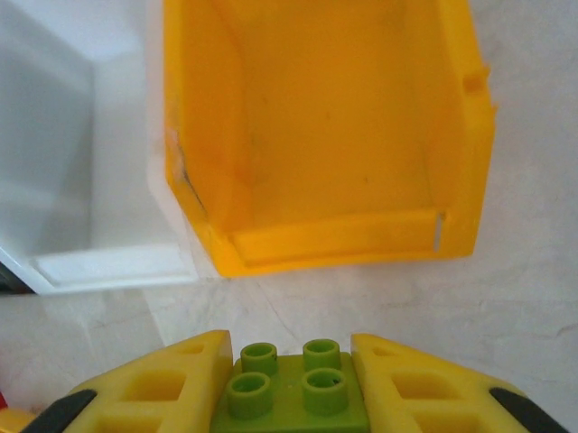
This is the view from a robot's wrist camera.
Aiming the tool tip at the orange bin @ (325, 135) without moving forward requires 2.2cm right and 2.4cm up.
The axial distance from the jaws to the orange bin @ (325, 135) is 13.9cm.
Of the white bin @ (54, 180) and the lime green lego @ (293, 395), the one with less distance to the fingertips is the lime green lego.
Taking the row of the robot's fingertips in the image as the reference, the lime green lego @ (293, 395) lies below it.
